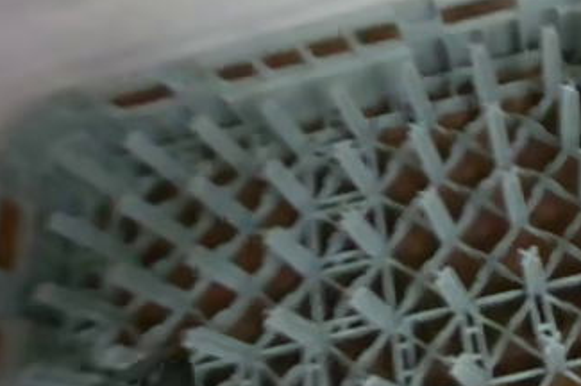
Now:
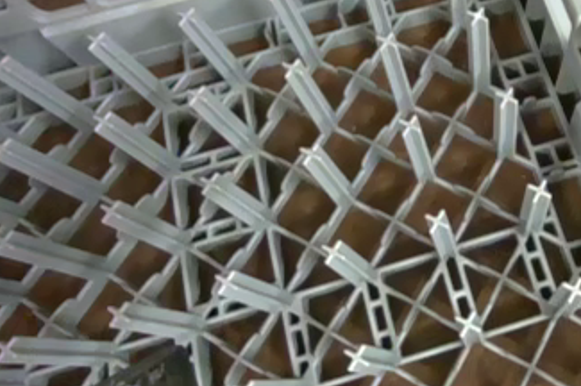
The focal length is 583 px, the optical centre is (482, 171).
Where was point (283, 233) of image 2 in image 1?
[396, 265]
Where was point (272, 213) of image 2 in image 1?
[388, 248]
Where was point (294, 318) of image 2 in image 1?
[401, 338]
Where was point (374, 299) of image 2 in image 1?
[470, 326]
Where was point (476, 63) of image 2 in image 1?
[566, 128]
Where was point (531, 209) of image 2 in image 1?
out of view
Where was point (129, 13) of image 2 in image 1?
[288, 83]
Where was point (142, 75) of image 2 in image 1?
[294, 132]
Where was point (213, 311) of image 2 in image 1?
[336, 327]
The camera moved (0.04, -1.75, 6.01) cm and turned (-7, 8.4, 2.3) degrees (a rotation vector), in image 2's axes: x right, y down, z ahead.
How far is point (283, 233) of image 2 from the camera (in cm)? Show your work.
Match in image 1: (396, 265)
Lens distortion: small
Without the rotation = (396, 265) rotated by (7, -8.4, -2.3) degrees = (310, 200)
Disparity in y = 200 - 233 = -33 px
Pixels from centre = 200 - 171 = 29 px
Depth = (focal length * move down - pixels from centre * move ahead) / disparity = (583 * (-1.75) - 29 * 6.01) / (-33) = (-1020.25 - 174.29) / (-33) = -1194.54 / (-33) = 36.2 cm
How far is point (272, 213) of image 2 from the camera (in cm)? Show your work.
Match in image 1: (388, 248)
Lens distortion: small
Without the rotation = (388, 248) rotated by (7, -8.4, -2.3) degrees = (301, 183)
Disparity in y = 183 - 213 = -30 px
Pixels from centre = 183 - 171 = 12 px
Depth = (focal length * move down - pixels from centre * move ahead) / disparity = (583 * (-1.75) - 12 * 6.01) / (-30) = (-1020.25 - 72.12) / (-30) = -1092.37 / (-30) = 36.4 cm
